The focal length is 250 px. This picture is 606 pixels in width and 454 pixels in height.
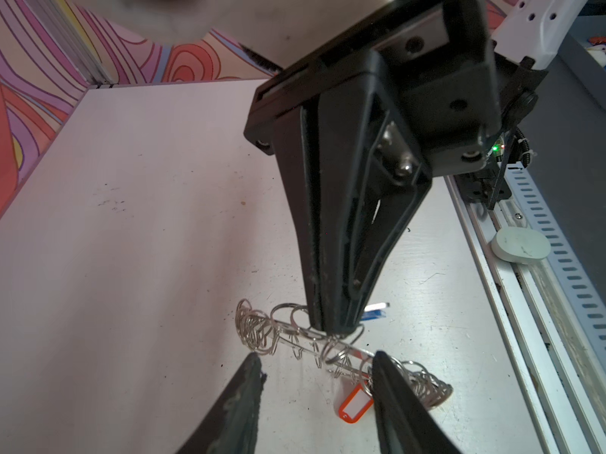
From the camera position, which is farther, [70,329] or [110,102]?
[110,102]

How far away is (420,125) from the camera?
10.1 centimetres

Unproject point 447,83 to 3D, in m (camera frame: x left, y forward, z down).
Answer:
(-0.049, 0.082, -0.045)

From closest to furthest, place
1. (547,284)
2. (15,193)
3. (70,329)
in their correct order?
(547,284) < (70,329) < (15,193)

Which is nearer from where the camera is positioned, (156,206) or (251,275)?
(251,275)

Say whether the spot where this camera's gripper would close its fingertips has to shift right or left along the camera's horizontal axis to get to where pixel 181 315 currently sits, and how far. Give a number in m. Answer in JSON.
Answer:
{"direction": "left", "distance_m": 0.154}

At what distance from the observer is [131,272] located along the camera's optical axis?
36.2cm

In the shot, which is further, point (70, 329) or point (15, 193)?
point (15, 193)

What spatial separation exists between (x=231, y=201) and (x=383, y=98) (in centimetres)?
35.3

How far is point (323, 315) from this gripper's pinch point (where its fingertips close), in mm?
20

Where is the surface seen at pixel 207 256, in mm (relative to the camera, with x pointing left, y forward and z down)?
(132, 363, 39)

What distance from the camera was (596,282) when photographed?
11.70 inches

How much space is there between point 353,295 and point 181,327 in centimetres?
29.4

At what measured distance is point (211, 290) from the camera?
0.339 metres

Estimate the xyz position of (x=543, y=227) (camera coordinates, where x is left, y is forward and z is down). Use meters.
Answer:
(-0.337, 0.337, 0.001)

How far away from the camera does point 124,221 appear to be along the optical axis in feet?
1.332

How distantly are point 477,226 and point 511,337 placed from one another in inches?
5.49

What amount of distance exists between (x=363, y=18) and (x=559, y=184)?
18.52 inches

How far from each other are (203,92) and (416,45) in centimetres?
57.9

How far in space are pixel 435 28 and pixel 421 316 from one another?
0.294 metres

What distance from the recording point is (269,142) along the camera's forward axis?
0.407ft

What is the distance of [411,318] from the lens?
0.300m

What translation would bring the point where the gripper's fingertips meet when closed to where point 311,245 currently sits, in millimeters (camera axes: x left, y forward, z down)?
(1, -2, -43)

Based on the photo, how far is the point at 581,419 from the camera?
24.1 cm

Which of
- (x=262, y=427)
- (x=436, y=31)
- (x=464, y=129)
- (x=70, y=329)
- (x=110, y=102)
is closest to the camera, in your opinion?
(x=436, y=31)

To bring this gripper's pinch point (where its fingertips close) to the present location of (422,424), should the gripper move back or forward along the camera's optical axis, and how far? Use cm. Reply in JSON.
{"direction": "back", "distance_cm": 3.3}

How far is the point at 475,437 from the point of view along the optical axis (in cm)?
24.2
